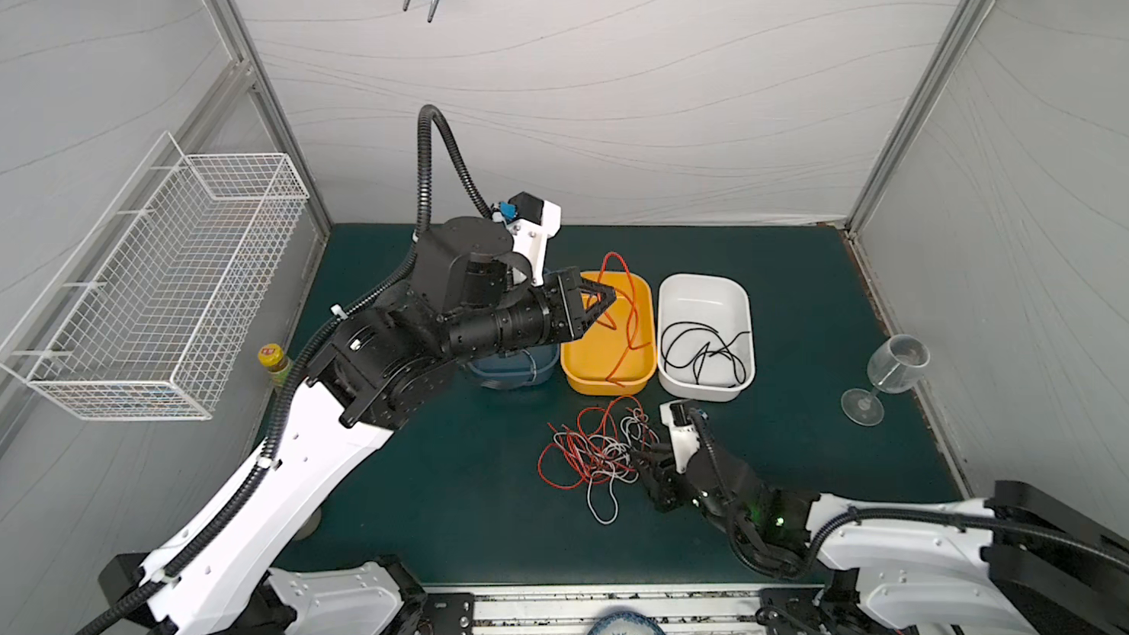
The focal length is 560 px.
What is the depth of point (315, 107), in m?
1.03
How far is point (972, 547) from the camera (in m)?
0.47
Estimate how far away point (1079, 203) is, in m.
0.73
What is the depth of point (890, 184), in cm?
115.1
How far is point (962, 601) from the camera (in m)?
0.53
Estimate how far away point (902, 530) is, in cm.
52.7
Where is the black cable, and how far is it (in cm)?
(732, 355), 102.3 cm
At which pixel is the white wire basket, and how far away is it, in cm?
(142, 319), 68.5 cm
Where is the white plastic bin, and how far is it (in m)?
(706, 334), 1.067 m
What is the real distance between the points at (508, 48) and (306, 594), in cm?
81.9
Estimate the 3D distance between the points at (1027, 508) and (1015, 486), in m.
0.02
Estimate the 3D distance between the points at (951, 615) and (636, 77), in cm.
85.6
